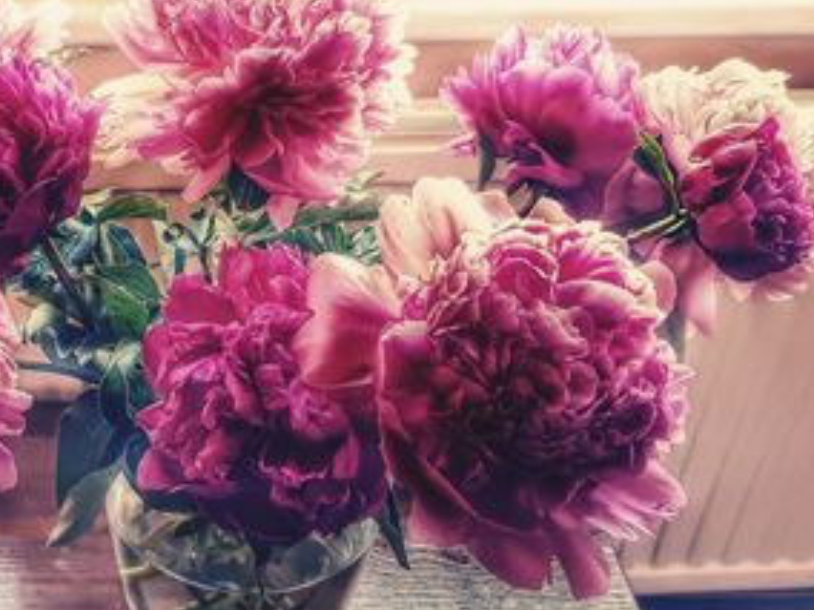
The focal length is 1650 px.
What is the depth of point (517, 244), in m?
0.576
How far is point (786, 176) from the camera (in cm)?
64.8
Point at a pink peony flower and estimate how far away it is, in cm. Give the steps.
Position in the image: (511, 385)
Endpoints: (382, 219), (634, 534)
Size in pixels = √((634 - 382)² + (534 - 219)²) = 403 px
Actual size ≈ 14.2 cm
Depth = focal length · actual size / size in pixels = 1650 · 14.2 / 403 = 58.1 cm
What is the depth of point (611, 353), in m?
0.574
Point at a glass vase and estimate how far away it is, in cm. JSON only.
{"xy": [230, 602], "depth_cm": 77.2}
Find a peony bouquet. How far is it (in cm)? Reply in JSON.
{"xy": [267, 284], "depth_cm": 62.2}
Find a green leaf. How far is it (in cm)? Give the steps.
Position in the image: (81, 445)
Endpoints: (61, 505), (96, 393)
Size in pixels = √((96 - 61)² + (505 - 393)²) = 117 px
Actual size ≈ 5.1 cm
Depth = focal length · actual size / size in pixels = 1650 · 5.1 / 117 = 71.9 cm
